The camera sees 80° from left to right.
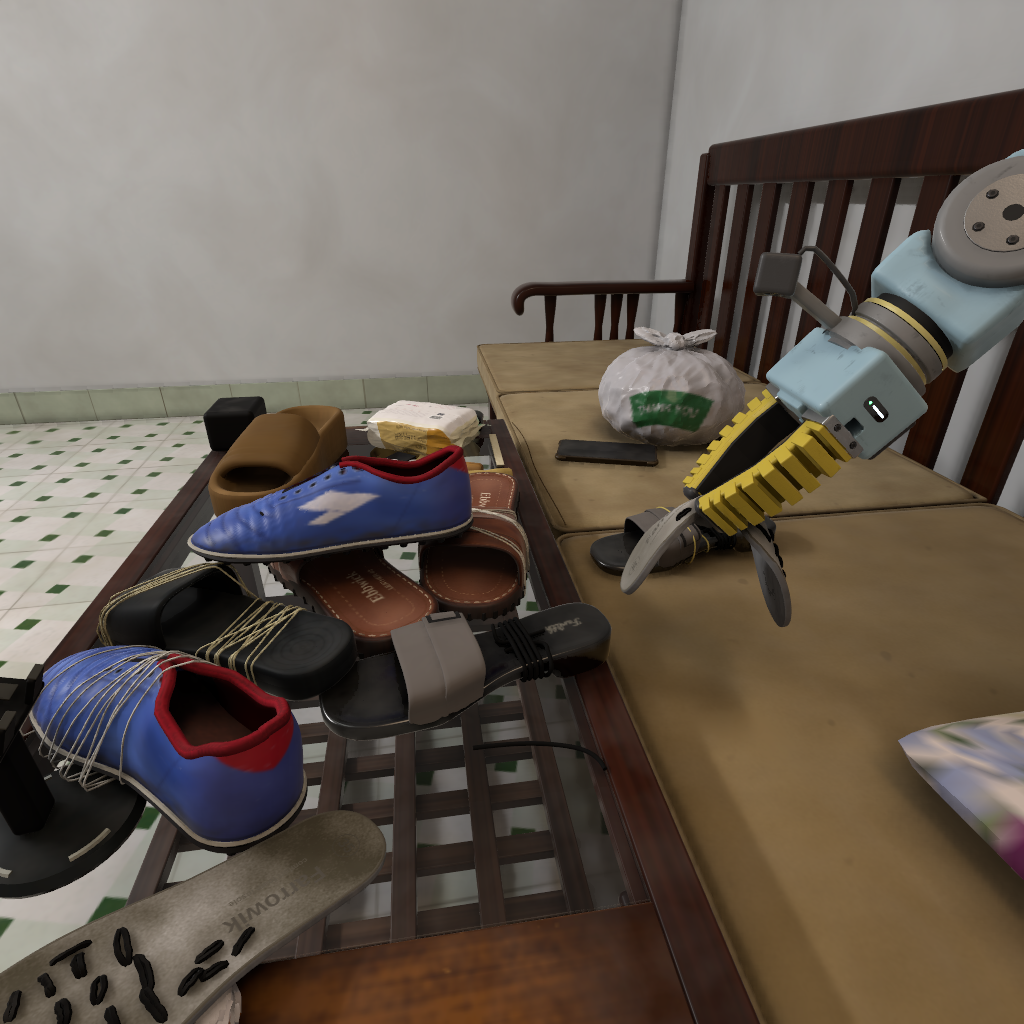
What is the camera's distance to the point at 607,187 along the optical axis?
7.253 ft

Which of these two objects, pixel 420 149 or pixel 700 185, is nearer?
pixel 700 185

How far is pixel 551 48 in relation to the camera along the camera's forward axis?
6.553ft

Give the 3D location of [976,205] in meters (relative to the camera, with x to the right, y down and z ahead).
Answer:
(0.251, -0.165, 0.328)

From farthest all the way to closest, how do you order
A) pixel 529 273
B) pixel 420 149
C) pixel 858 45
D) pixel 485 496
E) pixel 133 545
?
pixel 529 273, pixel 420 149, pixel 133 545, pixel 858 45, pixel 485 496

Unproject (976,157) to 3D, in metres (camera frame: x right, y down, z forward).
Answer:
(0.664, -0.507, 0.869)

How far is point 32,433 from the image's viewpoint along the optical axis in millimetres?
2186

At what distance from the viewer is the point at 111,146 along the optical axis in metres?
1.944

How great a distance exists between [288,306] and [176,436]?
2.024 ft

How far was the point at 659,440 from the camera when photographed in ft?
3.267

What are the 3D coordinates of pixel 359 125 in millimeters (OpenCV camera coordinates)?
(-506, -1283, 2016)

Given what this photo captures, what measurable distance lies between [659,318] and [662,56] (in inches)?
33.40

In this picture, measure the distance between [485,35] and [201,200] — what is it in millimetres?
1080

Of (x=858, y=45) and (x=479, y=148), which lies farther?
(x=479, y=148)

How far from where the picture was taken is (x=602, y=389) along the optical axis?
3.439ft

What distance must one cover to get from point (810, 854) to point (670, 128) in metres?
2.391

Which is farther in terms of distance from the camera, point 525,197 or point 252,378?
point 252,378

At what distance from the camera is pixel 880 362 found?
0.341 meters

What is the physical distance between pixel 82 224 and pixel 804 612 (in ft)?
8.113

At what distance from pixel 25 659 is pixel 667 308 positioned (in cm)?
214.7

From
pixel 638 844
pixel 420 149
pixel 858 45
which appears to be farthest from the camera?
pixel 420 149

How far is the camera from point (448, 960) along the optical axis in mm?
295

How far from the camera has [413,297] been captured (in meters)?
2.284
